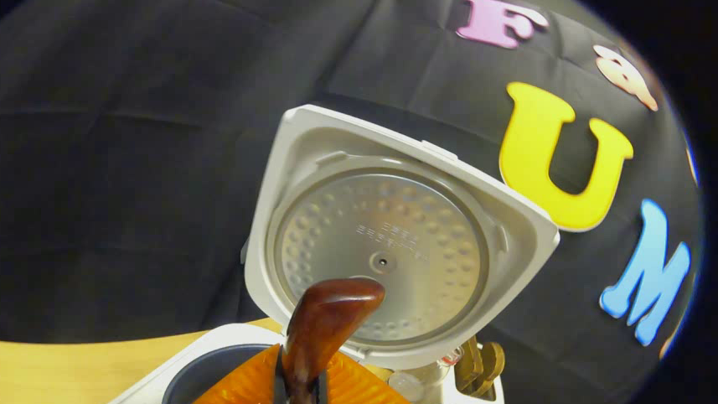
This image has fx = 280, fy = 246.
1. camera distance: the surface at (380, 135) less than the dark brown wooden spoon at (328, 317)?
no
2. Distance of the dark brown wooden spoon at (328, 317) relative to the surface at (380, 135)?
12 centimetres
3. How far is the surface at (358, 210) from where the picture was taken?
19 centimetres
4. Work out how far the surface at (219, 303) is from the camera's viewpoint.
73 centimetres
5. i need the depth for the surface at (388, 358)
23 centimetres
